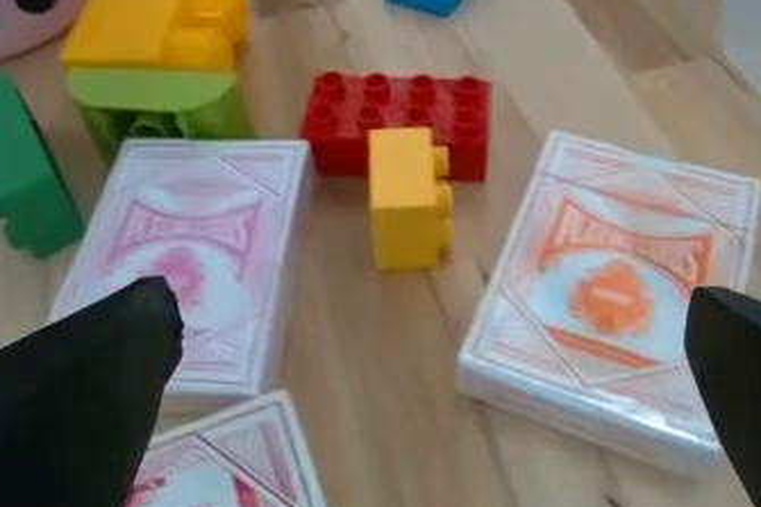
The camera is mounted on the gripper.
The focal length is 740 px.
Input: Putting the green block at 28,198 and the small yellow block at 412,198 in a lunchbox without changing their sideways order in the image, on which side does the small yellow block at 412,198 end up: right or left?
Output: Right
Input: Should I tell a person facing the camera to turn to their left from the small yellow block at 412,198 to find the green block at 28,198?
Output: No
